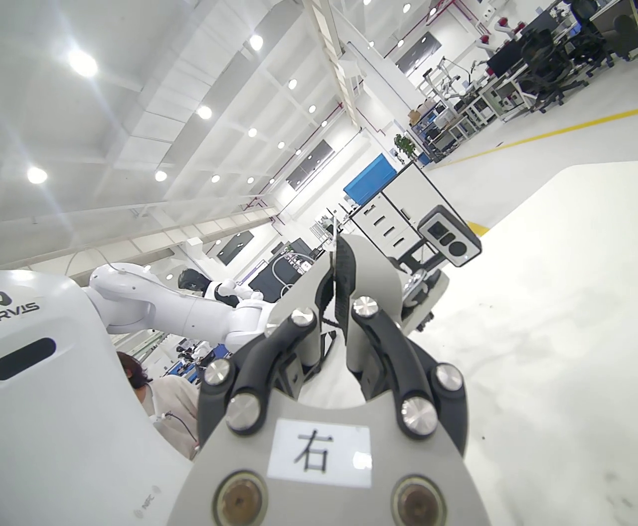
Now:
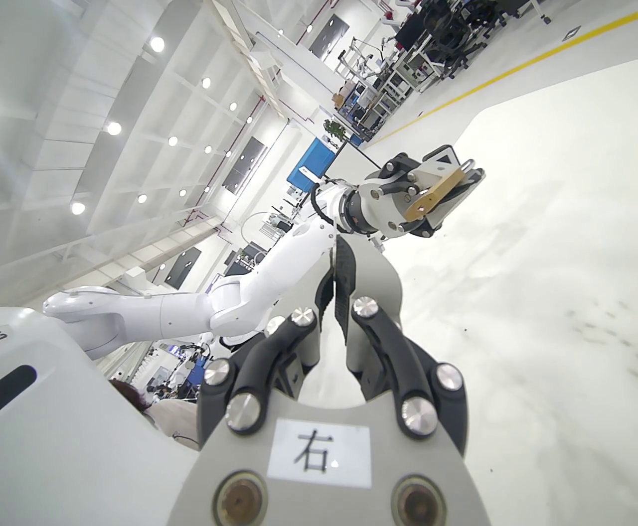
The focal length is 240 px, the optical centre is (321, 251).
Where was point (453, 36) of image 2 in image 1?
[551, 69]
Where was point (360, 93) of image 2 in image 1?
[438, 113]
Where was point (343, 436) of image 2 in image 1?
on the gripper
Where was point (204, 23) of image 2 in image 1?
[301, 27]
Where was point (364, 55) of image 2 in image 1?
[450, 75]
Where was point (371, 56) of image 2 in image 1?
[458, 77]
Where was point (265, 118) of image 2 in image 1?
[339, 124]
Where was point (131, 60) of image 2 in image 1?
[231, 53]
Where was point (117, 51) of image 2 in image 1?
[219, 43]
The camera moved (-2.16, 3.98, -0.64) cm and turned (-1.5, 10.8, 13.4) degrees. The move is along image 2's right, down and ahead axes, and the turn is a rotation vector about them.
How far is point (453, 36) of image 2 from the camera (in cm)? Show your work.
In image 1: (551, 69)
Lens distortion: too large to triangulate
Depth by eye: about 334.4 cm
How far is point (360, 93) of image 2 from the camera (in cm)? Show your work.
In image 1: (438, 113)
Lens distortion: small
Without the rotation = (438, 113) rotated by (1.5, -10.8, -13.4) degrees = (355, 95)
Parallax in x = 355 - 360 = -5 px, too small to triangulate
Depth by eye: about 551.8 cm
